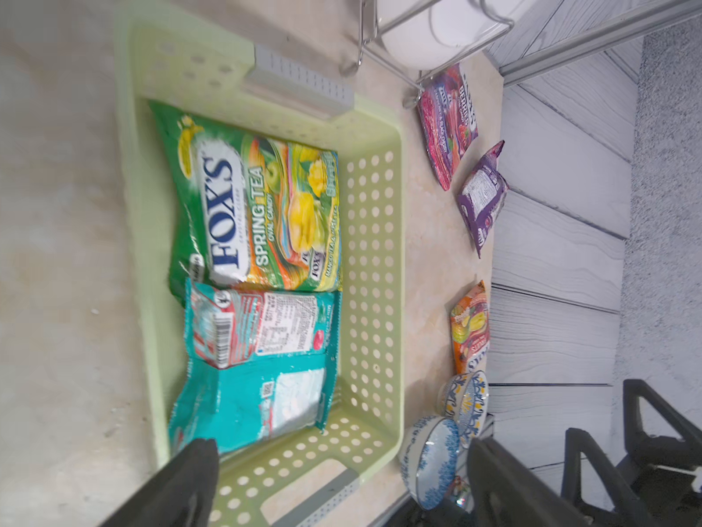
In the eye-in-hand camera, the up/down gap between the gripper's aim and the pale green basket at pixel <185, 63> is 11.2 cm up.
The gripper's remaining advance to be level with the pale green basket is 11.7 cm.
The left/right displacement of the teal packet at pixel <241, 403> relative to the tool tip is 7.2 cm to the left.
To center on the pale green basket, the arm must translate left.
